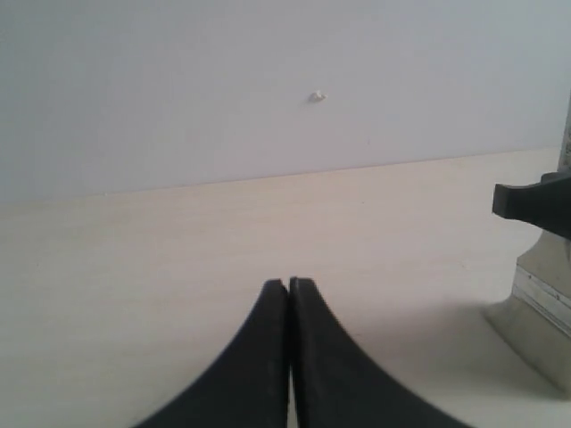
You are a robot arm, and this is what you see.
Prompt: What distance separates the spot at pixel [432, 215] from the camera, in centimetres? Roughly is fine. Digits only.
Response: 58

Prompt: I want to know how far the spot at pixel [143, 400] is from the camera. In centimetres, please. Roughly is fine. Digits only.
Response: 35

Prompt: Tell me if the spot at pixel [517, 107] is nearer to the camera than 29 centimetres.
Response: No.

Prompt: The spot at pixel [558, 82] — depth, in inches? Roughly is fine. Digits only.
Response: 27

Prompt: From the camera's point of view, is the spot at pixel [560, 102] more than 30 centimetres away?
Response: Yes.

